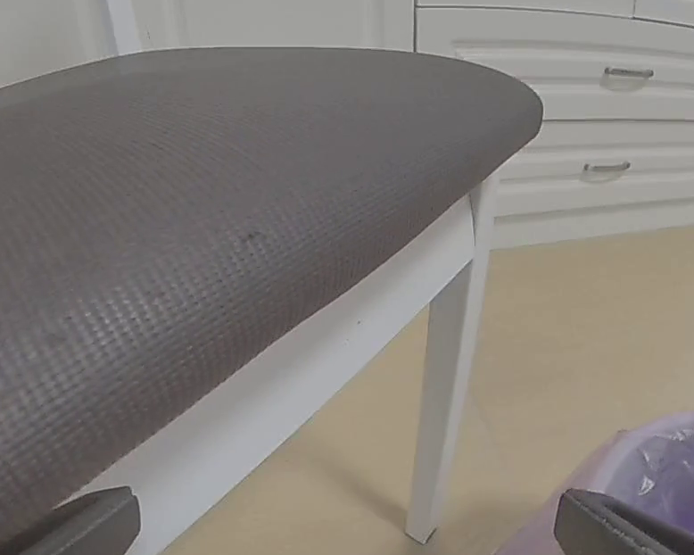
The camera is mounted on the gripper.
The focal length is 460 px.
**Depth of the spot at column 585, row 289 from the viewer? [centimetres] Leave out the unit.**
77.2

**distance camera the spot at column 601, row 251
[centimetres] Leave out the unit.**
87.2

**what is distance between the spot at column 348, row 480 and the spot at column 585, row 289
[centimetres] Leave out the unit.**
54.6

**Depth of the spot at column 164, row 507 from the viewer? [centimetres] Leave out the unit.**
10.2

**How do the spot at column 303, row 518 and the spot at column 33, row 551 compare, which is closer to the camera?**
spot at column 33, row 551

